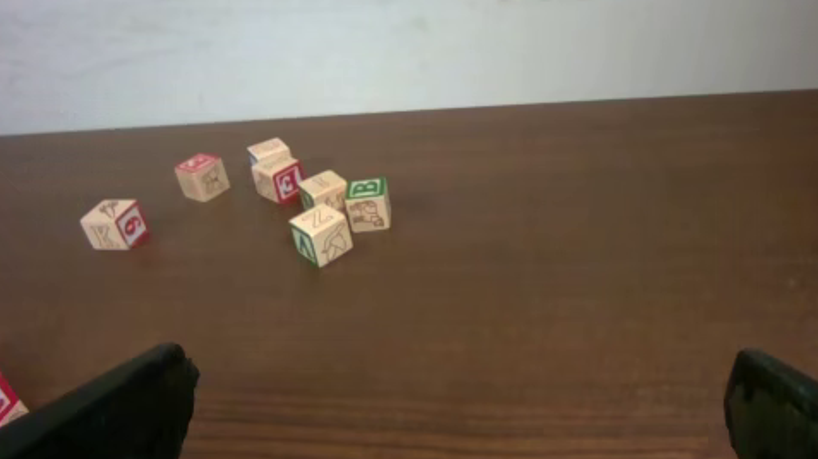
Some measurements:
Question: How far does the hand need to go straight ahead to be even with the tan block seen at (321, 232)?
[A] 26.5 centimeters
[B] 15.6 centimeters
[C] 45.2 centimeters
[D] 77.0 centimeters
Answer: A

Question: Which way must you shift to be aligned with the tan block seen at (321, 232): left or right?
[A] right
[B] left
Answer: B

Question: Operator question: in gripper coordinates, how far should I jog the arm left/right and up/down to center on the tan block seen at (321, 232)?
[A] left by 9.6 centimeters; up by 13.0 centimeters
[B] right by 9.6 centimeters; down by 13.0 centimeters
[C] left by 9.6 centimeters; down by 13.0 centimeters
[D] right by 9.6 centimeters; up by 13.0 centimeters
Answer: C

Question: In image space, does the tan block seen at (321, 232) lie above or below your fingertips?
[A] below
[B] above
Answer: B

